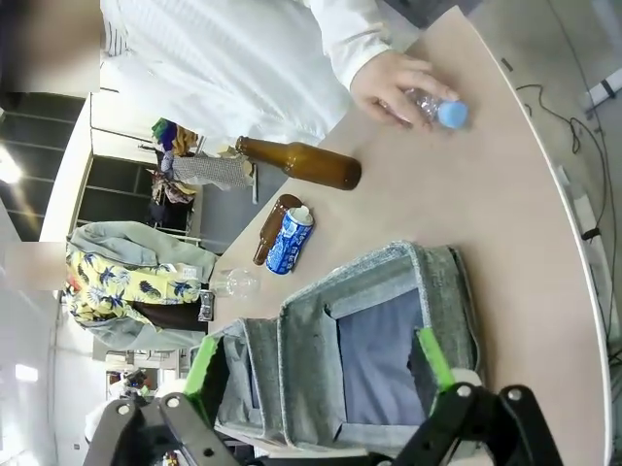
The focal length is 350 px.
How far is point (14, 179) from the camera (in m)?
3.685
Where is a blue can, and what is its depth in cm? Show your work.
Location: (296, 225)
Edges: (274, 271), (306, 207)
Apparent span = sqrt((306 - 274)^2 + (271 - 207)^2) = 72 px
Actual span: about 13.8 cm
Distance from the camera = focal length * actual span / apparent span = 350 * 13.8 / 72 = 67.1 cm
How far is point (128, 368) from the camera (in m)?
4.489
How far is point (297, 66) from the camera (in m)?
0.533
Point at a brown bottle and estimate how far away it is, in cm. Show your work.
Location: (305, 162)
Edges: (294, 176), (302, 143)
Apparent span = sqrt((302 - 294)^2 + (176 - 143)^2) = 34 px
Actual span: about 5.1 cm
Distance from the camera = focal length * actual span / apparent span = 350 * 5.1 / 34 = 52.5 cm
